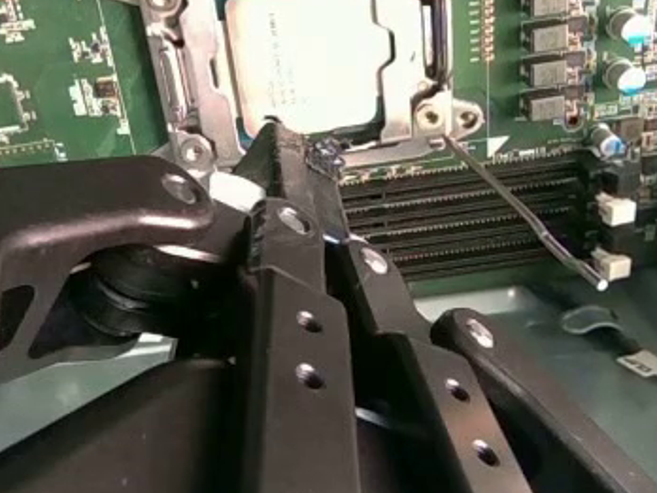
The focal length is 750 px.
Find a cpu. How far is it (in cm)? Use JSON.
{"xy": [308, 46], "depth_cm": 20.6}
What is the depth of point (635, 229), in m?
0.233
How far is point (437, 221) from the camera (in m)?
0.239
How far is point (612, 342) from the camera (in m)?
0.227
